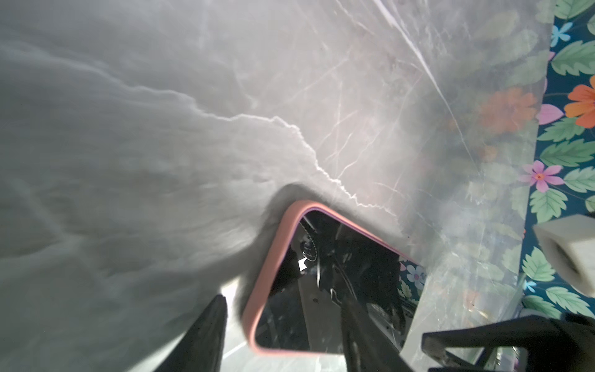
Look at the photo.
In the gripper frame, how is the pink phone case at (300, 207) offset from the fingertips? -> 0.009 metres right, then 0.032 metres up, then 0.030 metres forward
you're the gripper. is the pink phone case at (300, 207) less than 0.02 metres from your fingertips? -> nope
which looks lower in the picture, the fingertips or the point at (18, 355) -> the point at (18, 355)
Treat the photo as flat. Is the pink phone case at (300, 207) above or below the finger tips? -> above
